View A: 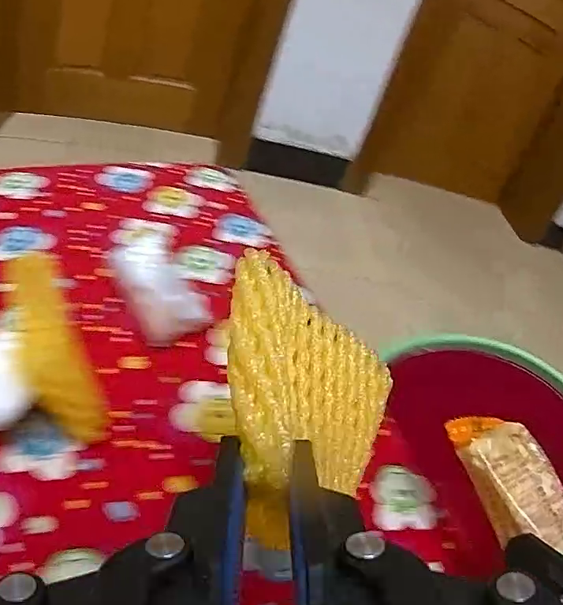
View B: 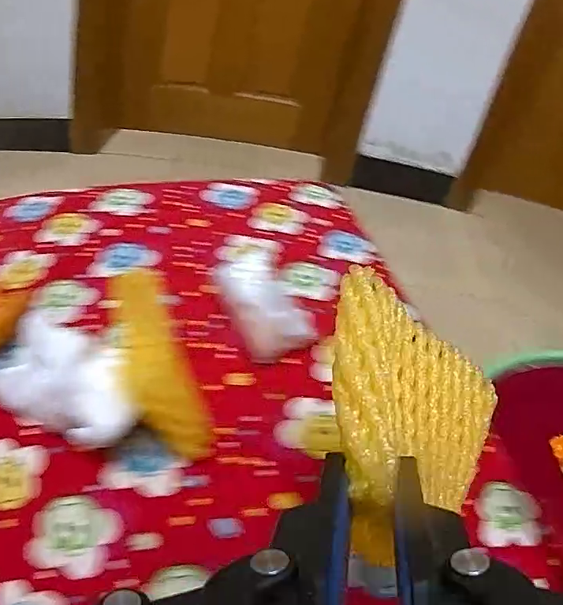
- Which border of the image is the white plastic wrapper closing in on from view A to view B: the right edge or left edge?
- Right edge
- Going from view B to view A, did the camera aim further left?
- No
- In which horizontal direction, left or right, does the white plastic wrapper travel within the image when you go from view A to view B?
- Right
